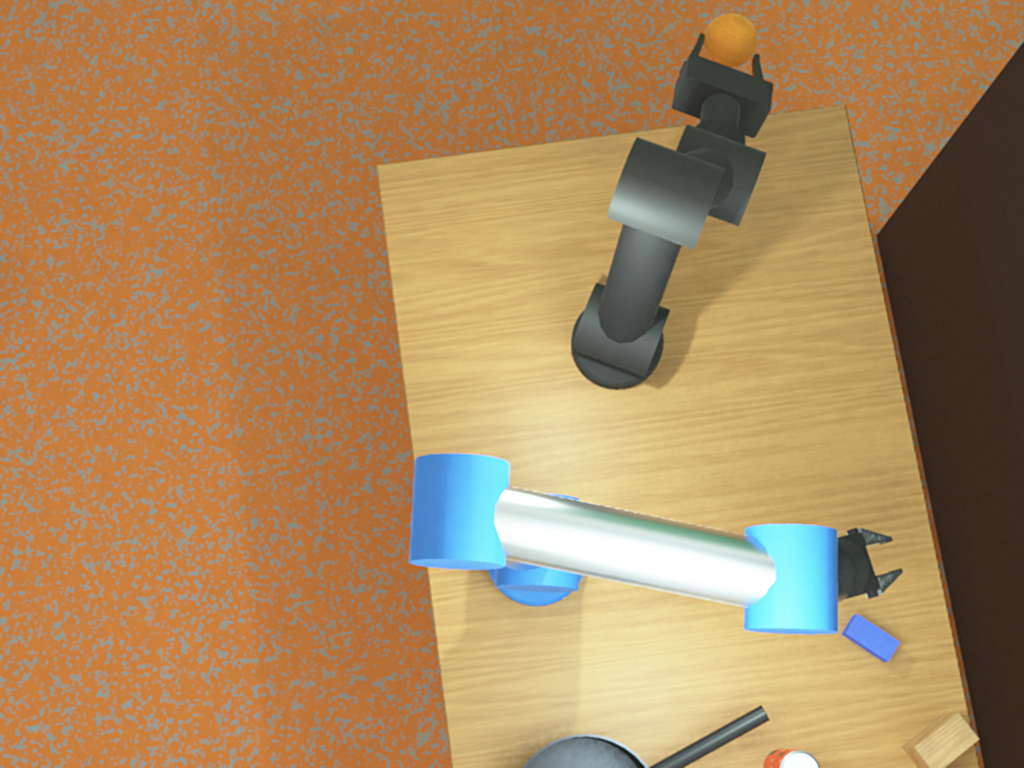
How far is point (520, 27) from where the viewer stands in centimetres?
307.2

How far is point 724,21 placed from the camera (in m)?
2.09

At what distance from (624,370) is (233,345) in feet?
3.56

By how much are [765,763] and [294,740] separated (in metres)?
1.07

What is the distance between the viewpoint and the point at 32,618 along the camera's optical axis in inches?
110.17

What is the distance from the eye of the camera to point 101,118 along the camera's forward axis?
9.926 feet

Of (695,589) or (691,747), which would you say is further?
(691,747)

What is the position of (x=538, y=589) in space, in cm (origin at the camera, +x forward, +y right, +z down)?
(193.4, 3.5, 27.1)

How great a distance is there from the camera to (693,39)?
306.7cm

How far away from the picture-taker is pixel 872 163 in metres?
3.01

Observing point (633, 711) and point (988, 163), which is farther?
point (988, 163)

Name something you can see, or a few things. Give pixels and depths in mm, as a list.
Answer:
- block [870, 638]: 2027 mm

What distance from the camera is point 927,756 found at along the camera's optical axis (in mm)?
1953

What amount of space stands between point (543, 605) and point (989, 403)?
901 millimetres

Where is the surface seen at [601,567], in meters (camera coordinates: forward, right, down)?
(1.665, 0.101, 0.208)

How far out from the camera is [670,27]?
120.99 inches

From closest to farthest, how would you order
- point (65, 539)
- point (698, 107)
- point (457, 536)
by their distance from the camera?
point (457, 536), point (698, 107), point (65, 539)

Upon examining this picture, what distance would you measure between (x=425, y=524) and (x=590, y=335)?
1.608 feet
